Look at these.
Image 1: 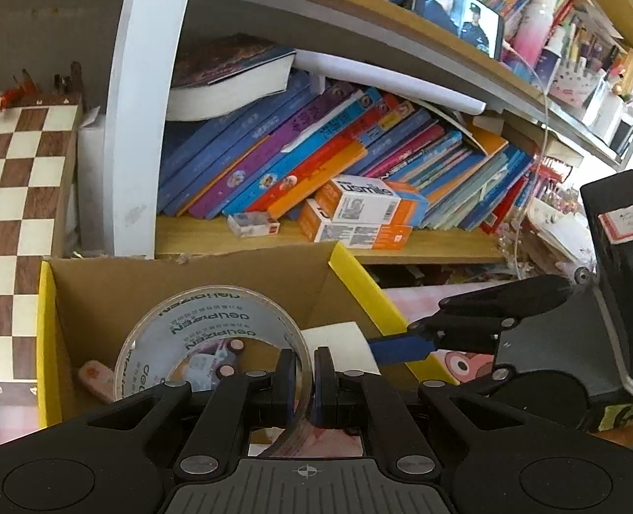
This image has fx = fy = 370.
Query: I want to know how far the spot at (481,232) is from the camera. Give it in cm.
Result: 68.7 cm
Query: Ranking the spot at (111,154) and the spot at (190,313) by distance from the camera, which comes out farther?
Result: the spot at (111,154)
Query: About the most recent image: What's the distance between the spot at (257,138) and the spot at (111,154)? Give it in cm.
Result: 17.4 cm
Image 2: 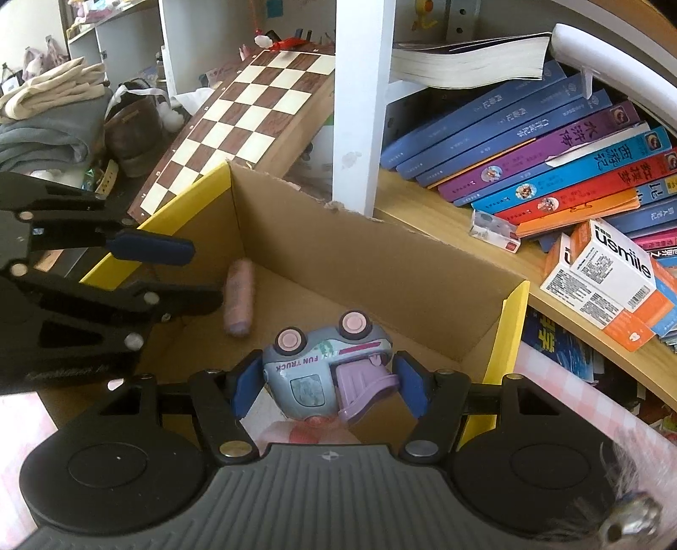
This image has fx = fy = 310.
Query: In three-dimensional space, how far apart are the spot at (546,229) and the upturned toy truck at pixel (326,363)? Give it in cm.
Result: 26.4 cm
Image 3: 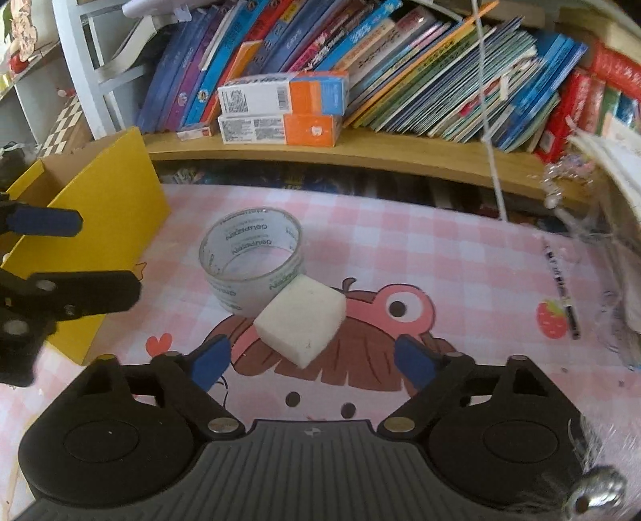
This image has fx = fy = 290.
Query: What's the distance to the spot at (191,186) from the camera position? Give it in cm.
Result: 37.0 cm
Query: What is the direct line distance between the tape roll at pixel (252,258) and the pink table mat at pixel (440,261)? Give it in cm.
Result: 17.2 cm
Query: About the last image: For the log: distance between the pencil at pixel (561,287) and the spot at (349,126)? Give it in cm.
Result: 31.3 cm
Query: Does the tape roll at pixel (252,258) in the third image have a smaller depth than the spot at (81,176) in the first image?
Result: yes
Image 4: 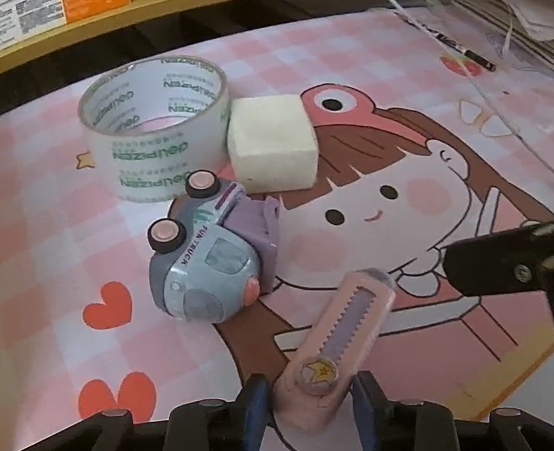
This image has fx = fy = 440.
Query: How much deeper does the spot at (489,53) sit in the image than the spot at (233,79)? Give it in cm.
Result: 6.0 cm
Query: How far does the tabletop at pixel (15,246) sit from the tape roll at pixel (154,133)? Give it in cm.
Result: 10.1 cm
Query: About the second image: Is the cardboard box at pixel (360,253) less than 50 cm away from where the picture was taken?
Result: yes
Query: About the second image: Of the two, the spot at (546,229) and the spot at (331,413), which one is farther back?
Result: the spot at (546,229)
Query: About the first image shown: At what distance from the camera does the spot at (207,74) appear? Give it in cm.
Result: 30.0 cm
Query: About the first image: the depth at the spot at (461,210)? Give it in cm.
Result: 61.3 cm
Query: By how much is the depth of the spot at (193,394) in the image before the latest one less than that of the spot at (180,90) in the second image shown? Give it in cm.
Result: 39.1 cm
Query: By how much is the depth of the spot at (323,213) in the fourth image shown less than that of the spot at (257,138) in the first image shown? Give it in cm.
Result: 16.7 cm
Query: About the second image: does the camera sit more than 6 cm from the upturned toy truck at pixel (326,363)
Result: yes
